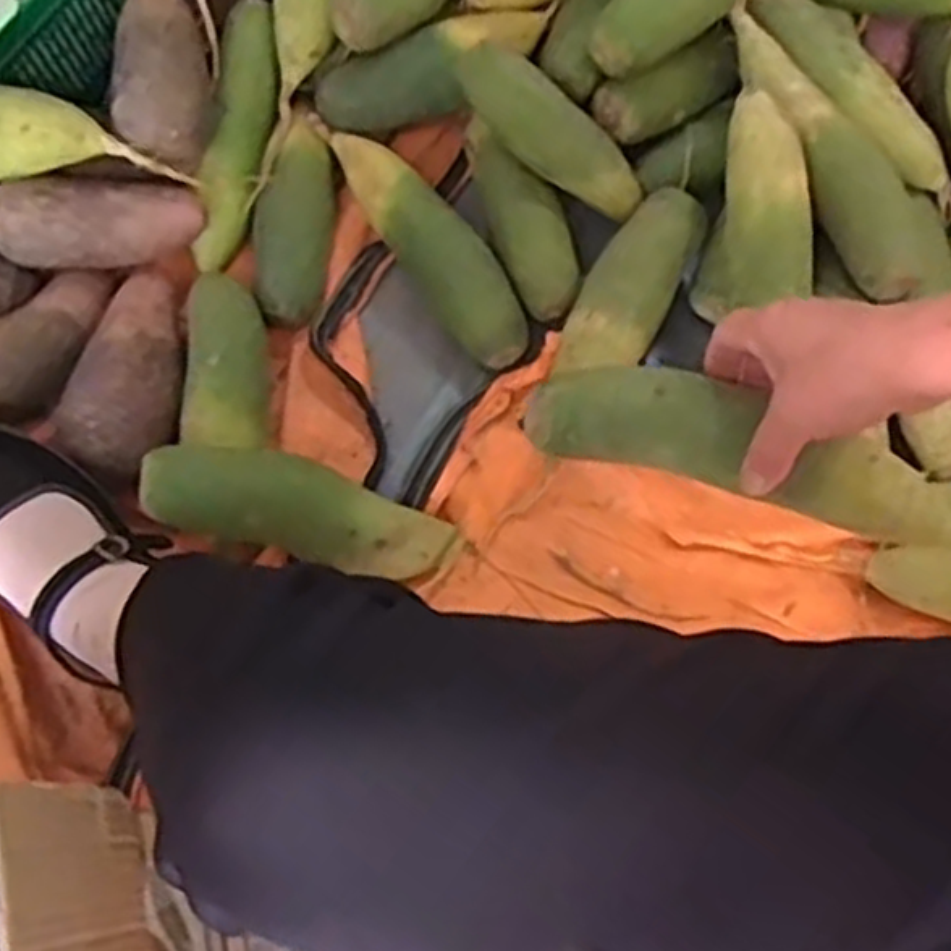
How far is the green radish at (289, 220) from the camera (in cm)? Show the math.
Opposite edges: (309, 112), (279, 324)
Actual span: about 15.9 cm
Span in the image = sqrt((309 - 279)^2 + (324 - 112)^2) = 214 px
Focal length: about 1100 px
Depth = focal length * actual span / span in the image = 1100 * 15.9 / 214 = 81.7 cm
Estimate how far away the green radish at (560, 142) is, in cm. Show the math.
Opposite edges: (462, 54), (632, 213)
Actual span: about 16.6 cm
Span in the image = sqrt((632 - 462)^2 + (213 - 54)^2) = 233 px
Depth = focal length * actual span / span in the image = 1100 * 16.6 / 233 = 78.4 cm
